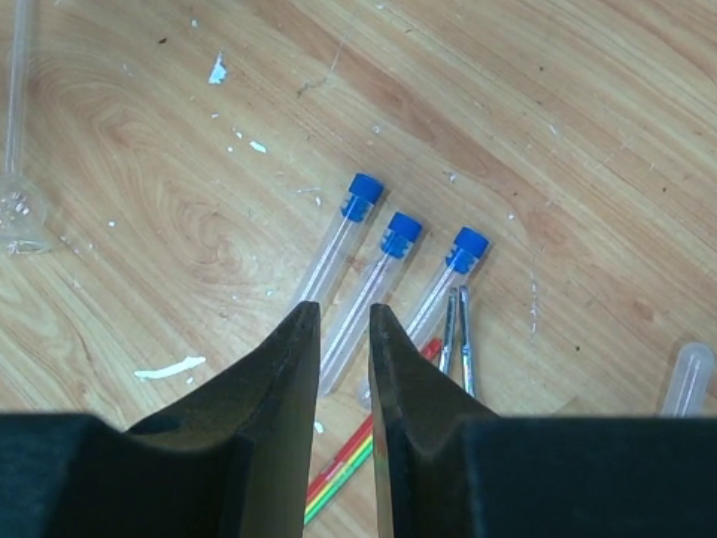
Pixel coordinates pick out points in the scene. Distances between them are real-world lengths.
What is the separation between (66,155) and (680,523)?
0.302 m

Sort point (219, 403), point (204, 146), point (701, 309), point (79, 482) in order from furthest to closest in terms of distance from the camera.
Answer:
point (204, 146), point (701, 309), point (219, 403), point (79, 482)

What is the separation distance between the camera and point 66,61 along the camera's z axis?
0.282 meters

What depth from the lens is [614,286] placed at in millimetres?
231

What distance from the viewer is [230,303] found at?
0.259 meters

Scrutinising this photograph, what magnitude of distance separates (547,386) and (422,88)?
0.136m

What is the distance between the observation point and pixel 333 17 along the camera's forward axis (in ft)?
0.847

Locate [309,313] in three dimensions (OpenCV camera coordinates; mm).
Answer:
(-12, 10, 138)

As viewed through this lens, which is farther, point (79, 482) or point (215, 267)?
point (215, 267)

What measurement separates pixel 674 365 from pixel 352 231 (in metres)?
0.140

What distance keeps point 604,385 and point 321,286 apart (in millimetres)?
122

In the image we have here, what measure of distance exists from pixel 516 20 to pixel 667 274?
12.4cm

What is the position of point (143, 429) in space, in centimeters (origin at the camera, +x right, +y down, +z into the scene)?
(-2.6, 1.9, 7.1)

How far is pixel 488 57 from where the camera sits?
0.245 metres

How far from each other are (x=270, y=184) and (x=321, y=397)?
96 mm

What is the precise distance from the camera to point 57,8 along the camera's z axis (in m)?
0.284

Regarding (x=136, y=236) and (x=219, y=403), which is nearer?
(x=219, y=403)

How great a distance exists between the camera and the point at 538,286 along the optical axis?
236 mm

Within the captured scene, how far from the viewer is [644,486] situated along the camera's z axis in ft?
0.103

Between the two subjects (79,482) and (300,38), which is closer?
(79,482)

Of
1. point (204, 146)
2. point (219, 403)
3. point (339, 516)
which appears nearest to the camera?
point (219, 403)

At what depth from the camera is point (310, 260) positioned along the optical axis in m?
0.254

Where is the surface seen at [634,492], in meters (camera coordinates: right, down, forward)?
(0.015, 0.012, 0.031)
